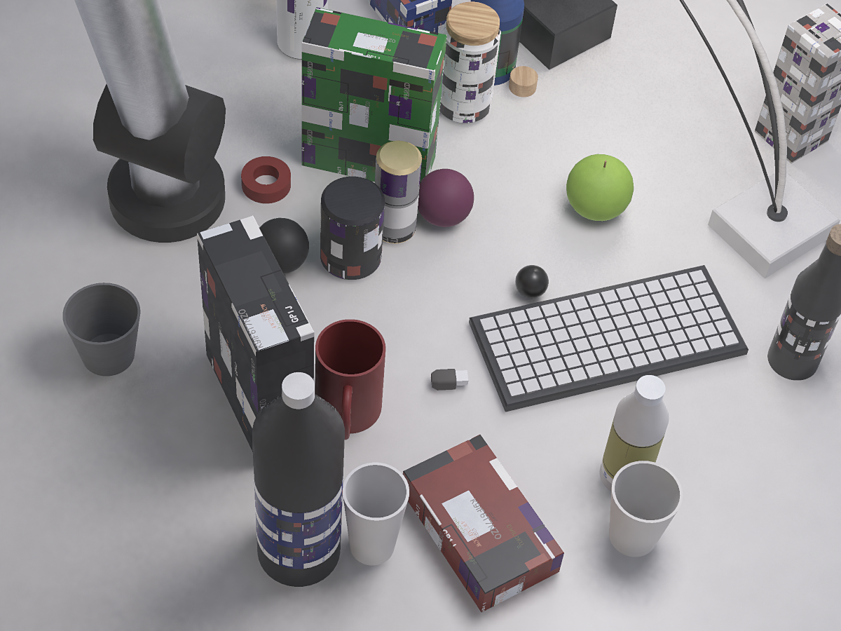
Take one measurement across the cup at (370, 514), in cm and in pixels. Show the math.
Real size ~ 5.9 cm
Edges: (345, 514), (404, 514)
Apparent size = 404 - 345 = 59 px
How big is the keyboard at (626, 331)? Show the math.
Real size ~ 30.2 cm
Edges: (486, 365), (726, 307)
Apparent size = sqrt((726 - 486)**2 + (365 - 307)**2) = 247 px
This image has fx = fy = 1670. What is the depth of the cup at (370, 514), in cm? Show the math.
Distance = focal length * real size / apparent size = 1670 * 5.9 / 59 = 167.0 cm
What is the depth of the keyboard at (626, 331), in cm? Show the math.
Distance = focal length * real size / apparent size = 1670 * 30.2 / 247 = 204.2 cm
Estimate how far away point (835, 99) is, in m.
2.092
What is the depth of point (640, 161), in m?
2.132
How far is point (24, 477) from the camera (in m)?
1.808
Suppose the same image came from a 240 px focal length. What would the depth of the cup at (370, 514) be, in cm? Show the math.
Distance = focal length * real size / apparent size = 240 * 5.9 / 59 = 24.0 cm
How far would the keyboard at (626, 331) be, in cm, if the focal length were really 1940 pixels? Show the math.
Distance = focal length * real size / apparent size = 1940 * 30.2 / 247 = 237.2 cm
